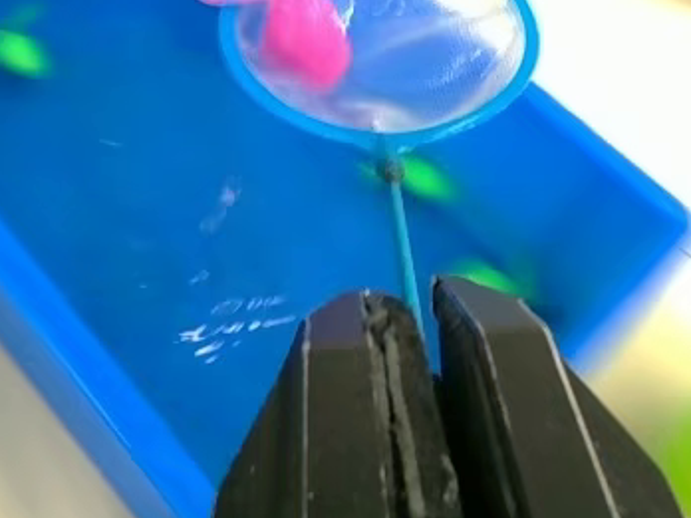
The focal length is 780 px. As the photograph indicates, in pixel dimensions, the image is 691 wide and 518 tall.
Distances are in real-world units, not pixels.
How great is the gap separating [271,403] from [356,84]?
0.124 metres

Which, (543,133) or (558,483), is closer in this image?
(558,483)

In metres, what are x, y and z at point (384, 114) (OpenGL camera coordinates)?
(0.009, 0.032, -0.174)

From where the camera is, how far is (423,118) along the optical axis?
0.173 meters

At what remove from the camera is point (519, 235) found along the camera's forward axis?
29.8 cm

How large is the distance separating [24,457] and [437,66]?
163mm

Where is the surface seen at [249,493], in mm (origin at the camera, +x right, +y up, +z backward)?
(-7, -18, -60)

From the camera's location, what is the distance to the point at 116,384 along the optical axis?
0.649ft

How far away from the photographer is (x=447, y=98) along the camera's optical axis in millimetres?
176

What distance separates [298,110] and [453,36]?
4.5cm

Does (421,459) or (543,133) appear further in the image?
(543,133)

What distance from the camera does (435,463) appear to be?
0.064m

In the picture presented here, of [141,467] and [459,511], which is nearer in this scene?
[459,511]

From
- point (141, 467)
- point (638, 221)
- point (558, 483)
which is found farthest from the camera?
point (638, 221)

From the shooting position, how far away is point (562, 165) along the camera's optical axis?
27.7 centimetres

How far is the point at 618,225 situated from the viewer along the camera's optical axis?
270 mm

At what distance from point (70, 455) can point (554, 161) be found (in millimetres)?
189

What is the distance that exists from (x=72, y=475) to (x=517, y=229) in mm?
179

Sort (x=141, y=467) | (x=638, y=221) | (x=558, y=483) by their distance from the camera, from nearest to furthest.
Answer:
(x=558, y=483) → (x=141, y=467) → (x=638, y=221)

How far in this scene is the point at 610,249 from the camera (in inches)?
10.82

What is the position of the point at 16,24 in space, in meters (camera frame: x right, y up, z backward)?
(-0.133, 0.095, -0.315)

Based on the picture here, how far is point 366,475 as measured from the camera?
0.192ft

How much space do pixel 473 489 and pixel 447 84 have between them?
0.130 m
